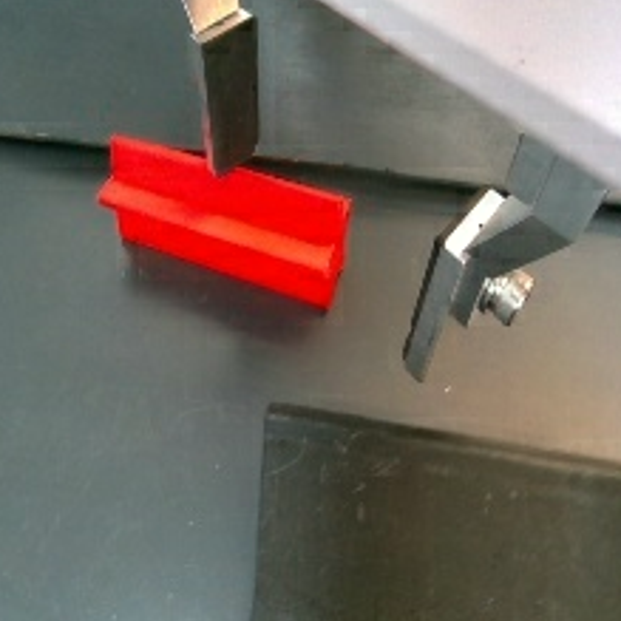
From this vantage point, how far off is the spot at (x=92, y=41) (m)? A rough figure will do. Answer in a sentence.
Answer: The spot at (x=92, y=41) appears at a camera distance of 0.22 m.
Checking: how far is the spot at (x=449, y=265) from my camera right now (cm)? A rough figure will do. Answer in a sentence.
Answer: Along the camera's viewing axis, the spot at (x=449, y=265) is 11 cm out.
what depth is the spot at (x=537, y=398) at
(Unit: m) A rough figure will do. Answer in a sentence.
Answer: From the lens, the spot at (x=537, y=398) is about 0.16 m away.
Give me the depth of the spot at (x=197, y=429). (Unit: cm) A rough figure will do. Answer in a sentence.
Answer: Measured from the camera, the spot at (x=197, y=429) is 15 cm away.
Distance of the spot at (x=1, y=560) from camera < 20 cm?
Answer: Yes.
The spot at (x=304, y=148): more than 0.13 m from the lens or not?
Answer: Yes.
